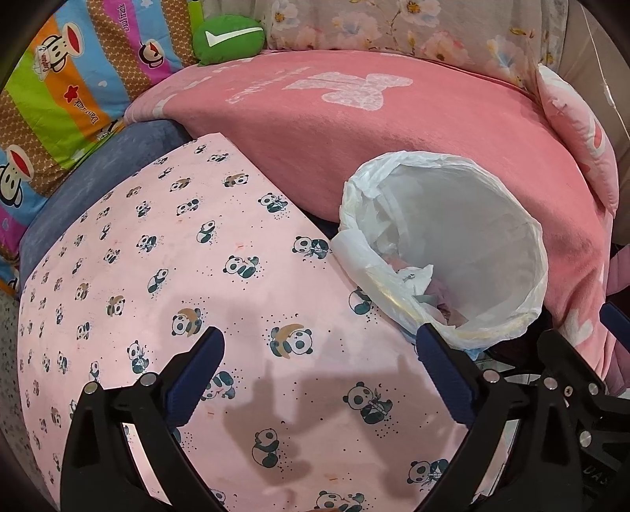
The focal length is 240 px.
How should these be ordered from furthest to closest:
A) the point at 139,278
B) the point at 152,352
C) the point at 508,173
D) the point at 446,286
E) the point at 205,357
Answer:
the point at 446,286 > the point at 508,173 > the point at 139,278 > the point at 152,352 > the point at 205,357

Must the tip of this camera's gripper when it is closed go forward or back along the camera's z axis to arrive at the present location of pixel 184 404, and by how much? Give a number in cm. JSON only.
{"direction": "back", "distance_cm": 6.6}

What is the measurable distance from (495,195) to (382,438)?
0.309 m

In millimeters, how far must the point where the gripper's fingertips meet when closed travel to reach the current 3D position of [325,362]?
61

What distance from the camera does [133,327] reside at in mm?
188

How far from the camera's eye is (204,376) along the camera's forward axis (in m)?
0.084

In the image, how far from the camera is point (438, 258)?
38.5 centimetres

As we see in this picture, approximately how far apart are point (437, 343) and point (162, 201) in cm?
36.5

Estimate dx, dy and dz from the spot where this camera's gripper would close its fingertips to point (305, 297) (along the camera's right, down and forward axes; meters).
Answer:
(-0.013, -0.002, 0.072)

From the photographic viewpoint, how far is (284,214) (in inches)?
10.18

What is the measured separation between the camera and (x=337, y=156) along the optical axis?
1.207 feet

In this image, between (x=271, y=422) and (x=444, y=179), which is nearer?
(x=271, y=422)

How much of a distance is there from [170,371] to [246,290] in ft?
0.462

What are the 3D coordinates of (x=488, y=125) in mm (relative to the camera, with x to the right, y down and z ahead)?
(304, -241, 311)

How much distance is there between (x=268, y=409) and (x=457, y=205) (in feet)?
1.127

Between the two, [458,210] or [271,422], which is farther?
[458,210]

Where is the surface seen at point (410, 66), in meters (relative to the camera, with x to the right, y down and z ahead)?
(0.267, -0.573, 0.519)

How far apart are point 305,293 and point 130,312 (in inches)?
7.63

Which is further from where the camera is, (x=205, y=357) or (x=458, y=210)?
(x=458, y=210)

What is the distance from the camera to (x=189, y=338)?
0.184 metres

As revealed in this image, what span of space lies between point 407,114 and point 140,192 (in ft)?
1.491

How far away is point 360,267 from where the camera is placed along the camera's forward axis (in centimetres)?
19.0

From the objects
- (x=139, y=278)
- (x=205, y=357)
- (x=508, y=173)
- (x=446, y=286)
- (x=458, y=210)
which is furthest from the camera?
(x=446, y=286)

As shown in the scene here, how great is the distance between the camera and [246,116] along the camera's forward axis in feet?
1.283

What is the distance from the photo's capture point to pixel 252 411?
0.497ft

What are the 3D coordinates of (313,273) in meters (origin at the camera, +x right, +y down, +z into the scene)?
(-0.006, 0.014, 0.215)

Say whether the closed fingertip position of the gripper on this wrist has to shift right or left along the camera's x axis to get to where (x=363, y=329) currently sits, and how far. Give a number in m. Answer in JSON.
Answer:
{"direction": "right", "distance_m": 0.034}
